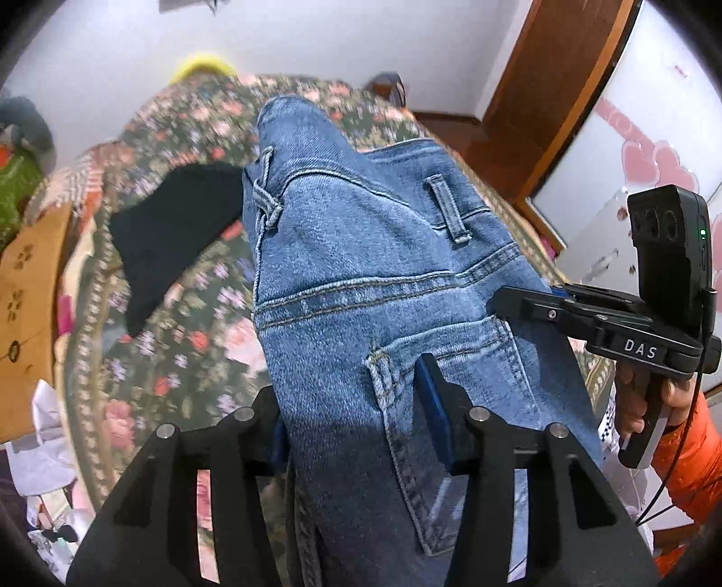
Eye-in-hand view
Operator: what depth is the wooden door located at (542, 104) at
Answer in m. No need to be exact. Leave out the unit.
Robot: 1.36
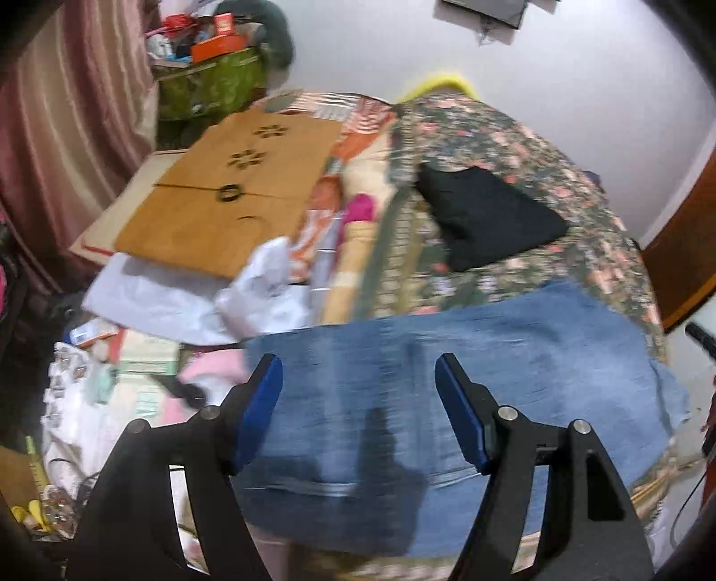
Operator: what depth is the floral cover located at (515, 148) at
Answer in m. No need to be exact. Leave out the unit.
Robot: 0.55
